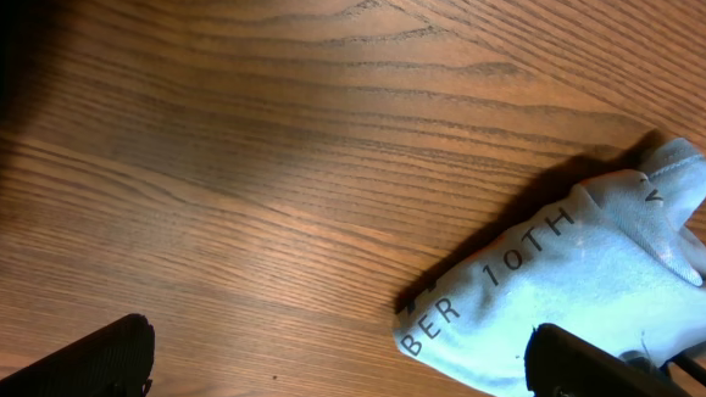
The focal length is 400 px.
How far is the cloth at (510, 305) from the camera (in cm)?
25.0
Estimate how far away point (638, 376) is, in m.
0.07
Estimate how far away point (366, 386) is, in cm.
31.7
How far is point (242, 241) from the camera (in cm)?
24.1
